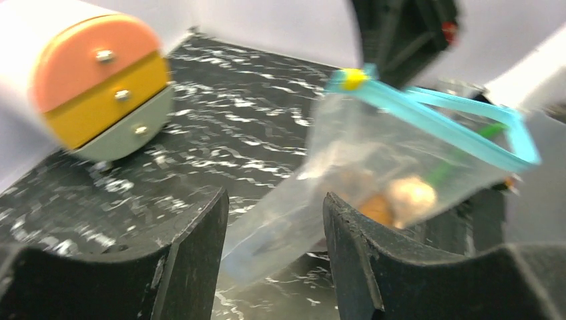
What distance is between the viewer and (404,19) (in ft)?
0.750

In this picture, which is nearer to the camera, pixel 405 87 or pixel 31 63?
pixel 405 87

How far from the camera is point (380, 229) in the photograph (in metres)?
0.095

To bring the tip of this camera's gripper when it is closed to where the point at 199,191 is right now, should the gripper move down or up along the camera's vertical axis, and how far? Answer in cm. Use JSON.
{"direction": "down", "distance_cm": 3.3}

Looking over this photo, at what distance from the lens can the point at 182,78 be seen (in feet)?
2.421

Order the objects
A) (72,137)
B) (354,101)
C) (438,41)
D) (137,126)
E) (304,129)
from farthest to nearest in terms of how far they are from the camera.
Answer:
(304,129), (137,126), (72,137), (438,41), (354,101)

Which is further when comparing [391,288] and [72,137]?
[72,137]

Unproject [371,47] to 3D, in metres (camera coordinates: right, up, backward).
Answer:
(0.078, 0.096, -0.239)

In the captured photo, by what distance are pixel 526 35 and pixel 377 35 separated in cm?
62.2

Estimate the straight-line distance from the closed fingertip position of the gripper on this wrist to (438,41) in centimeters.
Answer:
20.3

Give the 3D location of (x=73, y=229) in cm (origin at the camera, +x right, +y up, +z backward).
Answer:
(-33.4, -10.8, -46.6)

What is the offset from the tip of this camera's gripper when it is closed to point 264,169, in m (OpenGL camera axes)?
(-0.023, 0.007, -0.405)

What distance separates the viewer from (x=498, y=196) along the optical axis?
0.520m

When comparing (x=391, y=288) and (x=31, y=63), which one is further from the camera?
(x=31, y=63)

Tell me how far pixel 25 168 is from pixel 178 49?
0.484m

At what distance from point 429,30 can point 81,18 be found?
0.442 m

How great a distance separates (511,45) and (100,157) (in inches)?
34.63

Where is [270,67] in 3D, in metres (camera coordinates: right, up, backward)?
(-0.019, 0.256, -0.776)

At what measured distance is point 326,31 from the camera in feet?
2.514

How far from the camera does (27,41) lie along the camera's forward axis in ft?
1.255

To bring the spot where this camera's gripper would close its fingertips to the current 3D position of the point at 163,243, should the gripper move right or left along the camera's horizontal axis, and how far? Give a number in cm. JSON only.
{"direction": "left", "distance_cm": 3.1}

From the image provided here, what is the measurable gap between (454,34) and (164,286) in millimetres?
278

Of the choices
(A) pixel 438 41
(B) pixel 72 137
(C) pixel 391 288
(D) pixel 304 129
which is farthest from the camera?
(D) pixel 304 129

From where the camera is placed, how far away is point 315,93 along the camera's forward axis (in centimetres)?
70.7

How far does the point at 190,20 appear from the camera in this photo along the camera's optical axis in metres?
0.890

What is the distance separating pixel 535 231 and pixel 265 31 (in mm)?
772

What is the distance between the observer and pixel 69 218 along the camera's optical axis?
0.478 meters
